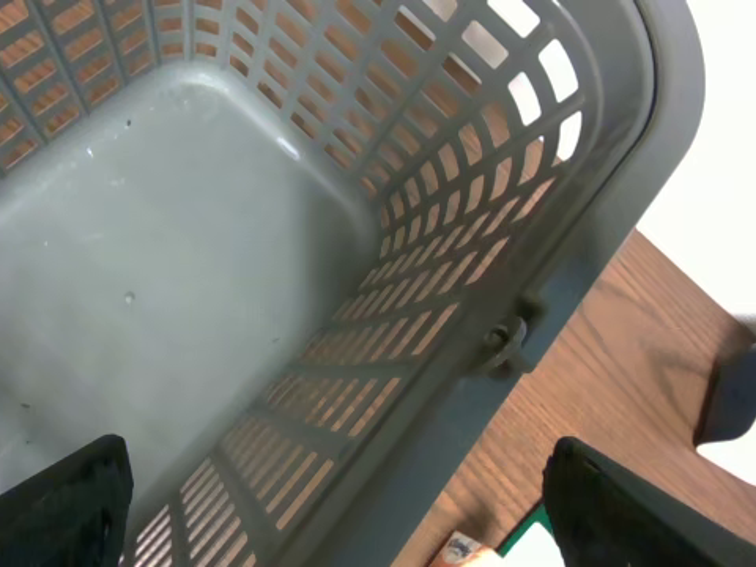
Operator question: is the grey basket at pixel (350, 188) to the gripper's left in this view?
Answer:
no
How far forward is the grey basket at pixel (350, 188), measured from the fingertips along where the gripper points in meters? Just the number.
Answer:
0.338
